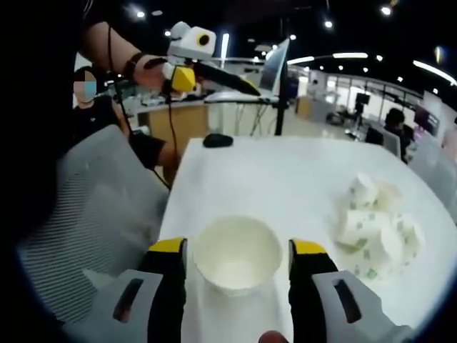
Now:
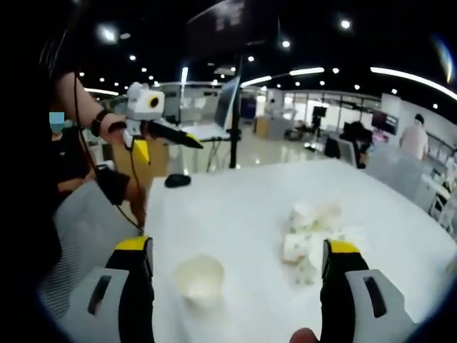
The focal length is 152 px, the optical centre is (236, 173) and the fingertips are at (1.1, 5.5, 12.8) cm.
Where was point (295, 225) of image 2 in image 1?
[357, 200]
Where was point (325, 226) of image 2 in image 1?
[386, 207]
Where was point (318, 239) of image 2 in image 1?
[384, 220]
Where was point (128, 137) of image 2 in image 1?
[169, 68]
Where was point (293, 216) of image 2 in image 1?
[356, 188]
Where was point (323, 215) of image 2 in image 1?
[384, 194]
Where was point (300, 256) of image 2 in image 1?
[361, 239]
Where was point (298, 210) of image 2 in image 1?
[362, 181]
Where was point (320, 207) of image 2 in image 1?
[379, 185]
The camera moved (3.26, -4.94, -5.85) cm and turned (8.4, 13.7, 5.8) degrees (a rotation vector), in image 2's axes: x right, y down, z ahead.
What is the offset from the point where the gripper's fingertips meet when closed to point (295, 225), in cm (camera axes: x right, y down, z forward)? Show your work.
Match in image 1: (357, 200)
Lens distortion: too large to triangulate
Depth ≈ 28.3 cm
Right of the camera ≈ 12.3 cm
Down from the camera ≈ 10.6 cm
From the fingertips = (right, down, depth) − fingertips = (12.3, 10.6, 28.3) − (1.1, 5.5, 12.8) = (11.2, 5.1, 15.5) cm
Between the fingers? no
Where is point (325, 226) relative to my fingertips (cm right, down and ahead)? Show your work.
Match in image 1: (386, 207)
Lens distortion: too large to triangulate
Depth ≈ 26.6 cm
Right of the camera ≈ 18.9 cm
Down from the camera ≈ 11.0 cm
From the fingertips = (right, down, depth) − fingertips = (18.9, 11.0, 26.6) − (1.1, 5.5, 12.8) = (17.8, 5.5, 13.8) cm
Between the fingers? no
